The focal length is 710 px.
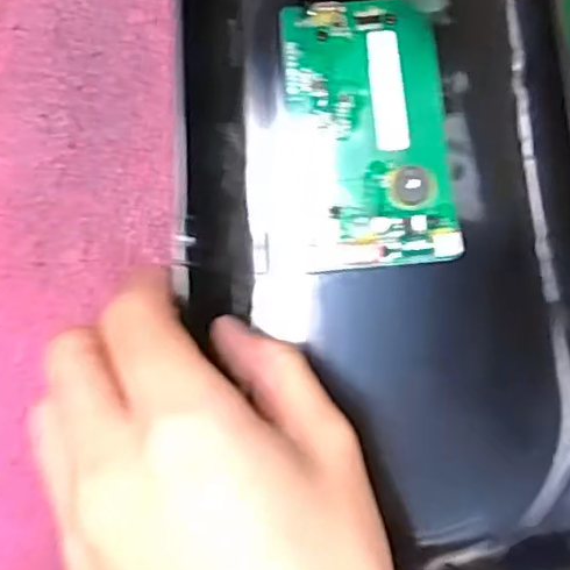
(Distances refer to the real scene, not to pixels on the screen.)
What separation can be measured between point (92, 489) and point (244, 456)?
0.116ft

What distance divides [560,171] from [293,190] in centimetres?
10.3

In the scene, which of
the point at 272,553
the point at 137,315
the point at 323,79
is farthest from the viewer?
the point at 323,79

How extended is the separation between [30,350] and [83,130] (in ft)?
0.279

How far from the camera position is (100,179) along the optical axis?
0.942ft

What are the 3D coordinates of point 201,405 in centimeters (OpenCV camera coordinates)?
(-1.9, 2.6, 18.5)

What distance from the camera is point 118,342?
0.208 m

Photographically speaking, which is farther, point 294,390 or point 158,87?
point 158,87

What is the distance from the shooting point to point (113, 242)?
0.931 ft

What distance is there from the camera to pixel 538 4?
0.263 m

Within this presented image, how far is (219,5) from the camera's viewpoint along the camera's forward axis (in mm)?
280

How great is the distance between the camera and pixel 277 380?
0.732 ft

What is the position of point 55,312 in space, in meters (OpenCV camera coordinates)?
(-0.083, 0.006, 0.284)

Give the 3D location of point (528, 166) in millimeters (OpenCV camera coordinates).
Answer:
(94, -46, 261)

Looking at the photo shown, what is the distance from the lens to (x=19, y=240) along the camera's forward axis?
290mm

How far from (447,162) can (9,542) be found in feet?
0.671

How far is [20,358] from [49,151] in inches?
3.09

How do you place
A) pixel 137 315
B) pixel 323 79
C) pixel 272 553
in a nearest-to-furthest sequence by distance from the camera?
pixel 272 553, pixel 137 315, pixel 323 79

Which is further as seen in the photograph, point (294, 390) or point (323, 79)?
point (323, 79)

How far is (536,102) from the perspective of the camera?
262 millimetres

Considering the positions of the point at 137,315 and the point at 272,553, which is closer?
the point at 272,553

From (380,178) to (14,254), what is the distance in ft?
0.469

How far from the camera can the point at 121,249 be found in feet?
0.929
